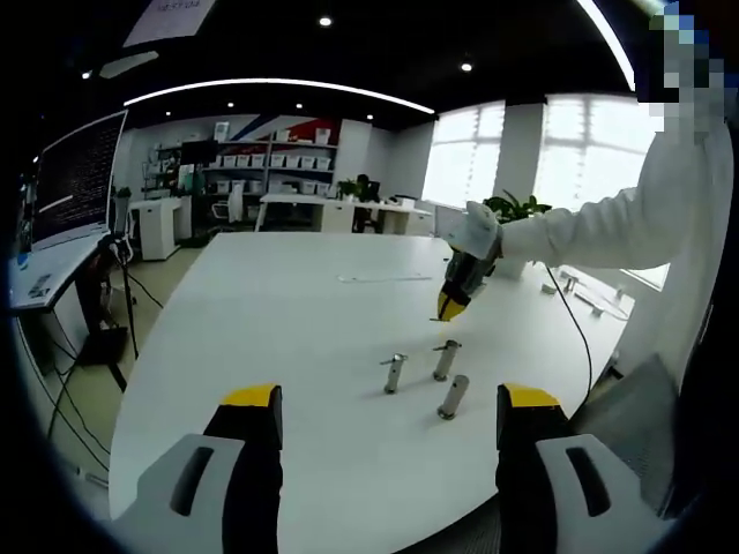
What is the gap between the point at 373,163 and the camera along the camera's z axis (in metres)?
5.40

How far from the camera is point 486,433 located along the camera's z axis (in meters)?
0.25

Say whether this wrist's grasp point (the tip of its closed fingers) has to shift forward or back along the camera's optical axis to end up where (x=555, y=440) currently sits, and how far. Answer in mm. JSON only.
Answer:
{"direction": "back", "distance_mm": 60}

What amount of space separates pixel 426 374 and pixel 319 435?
0.19 metres

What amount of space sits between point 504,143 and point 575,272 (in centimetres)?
213.0

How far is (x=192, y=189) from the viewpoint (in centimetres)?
265.0

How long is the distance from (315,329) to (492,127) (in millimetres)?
3752

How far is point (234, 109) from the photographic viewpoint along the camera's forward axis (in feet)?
11.93

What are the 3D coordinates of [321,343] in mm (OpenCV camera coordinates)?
(-106, 101, 387)

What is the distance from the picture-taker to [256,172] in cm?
430.2

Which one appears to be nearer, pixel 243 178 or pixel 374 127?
pixel 243 178

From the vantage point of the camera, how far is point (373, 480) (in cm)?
18.5

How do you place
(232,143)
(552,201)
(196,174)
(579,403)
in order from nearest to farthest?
(579,403) < (552,201) < (196,174) < (232,143)

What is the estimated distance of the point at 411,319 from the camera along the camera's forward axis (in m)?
0.51

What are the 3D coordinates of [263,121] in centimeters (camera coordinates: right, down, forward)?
(-273.8, -360.6, 412.2)

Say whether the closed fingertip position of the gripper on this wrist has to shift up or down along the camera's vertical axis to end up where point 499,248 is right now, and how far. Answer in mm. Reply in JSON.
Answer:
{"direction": "up", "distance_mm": 110}

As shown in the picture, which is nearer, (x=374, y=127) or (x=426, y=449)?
(x=426, y=449)

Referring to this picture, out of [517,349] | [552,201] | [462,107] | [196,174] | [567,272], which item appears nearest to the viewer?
[517,349]

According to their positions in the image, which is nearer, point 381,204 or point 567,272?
point 567,272

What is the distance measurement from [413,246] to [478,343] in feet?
2.52

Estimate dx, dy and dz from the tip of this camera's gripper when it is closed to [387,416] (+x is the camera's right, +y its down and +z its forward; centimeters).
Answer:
(-0.2, 10.7, 15.6)

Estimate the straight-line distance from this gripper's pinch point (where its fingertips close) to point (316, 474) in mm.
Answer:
164

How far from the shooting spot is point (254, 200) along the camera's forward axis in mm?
4468

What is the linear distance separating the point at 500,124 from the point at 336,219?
2.71 m

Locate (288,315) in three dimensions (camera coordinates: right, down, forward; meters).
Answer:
(-0.188, 0.064, 0.443)

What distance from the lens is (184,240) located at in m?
2.69

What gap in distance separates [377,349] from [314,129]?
581.4cm
